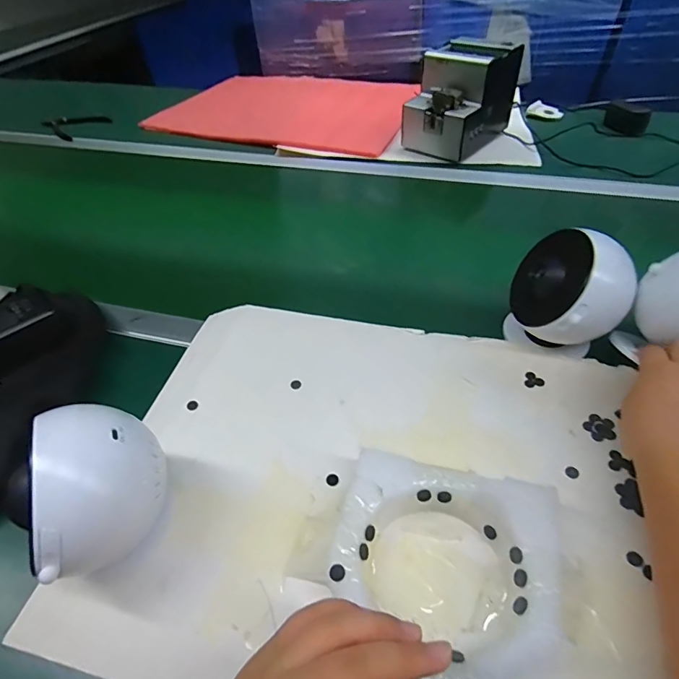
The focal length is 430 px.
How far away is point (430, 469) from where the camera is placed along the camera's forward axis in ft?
1.059

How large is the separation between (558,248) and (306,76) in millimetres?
923

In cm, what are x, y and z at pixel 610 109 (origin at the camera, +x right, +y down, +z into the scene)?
(52.7, -44.8, 83.7)

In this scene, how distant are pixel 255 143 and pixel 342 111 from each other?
0.252 m

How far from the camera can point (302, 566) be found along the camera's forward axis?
12.39 inches

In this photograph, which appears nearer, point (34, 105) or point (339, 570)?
point (339, 570)

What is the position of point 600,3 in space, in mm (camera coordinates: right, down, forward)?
(526, -677, 865)

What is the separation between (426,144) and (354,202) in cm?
55.7

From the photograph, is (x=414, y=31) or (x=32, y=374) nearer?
(x=32, y=374)

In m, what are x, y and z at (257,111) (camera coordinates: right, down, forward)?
(-0.196, -0.545, 1.027)

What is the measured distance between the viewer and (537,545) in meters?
0.286

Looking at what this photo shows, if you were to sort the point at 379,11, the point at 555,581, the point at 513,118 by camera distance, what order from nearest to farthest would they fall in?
the point at 555,581
the point at 513,118
the point at 379,11

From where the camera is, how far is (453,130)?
2.395 feet

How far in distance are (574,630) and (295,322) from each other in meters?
0.358

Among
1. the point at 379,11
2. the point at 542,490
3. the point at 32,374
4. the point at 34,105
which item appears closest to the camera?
the point at 542,490

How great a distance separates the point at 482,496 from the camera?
0.312 meters

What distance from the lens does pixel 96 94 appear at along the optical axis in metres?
1.185

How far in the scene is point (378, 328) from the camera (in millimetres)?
473

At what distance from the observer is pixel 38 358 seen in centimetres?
44.8

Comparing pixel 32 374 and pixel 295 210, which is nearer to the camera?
pixel 32 374

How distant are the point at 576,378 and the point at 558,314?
79 millimetres

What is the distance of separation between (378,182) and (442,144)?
549 mm

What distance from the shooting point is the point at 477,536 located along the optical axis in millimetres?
323
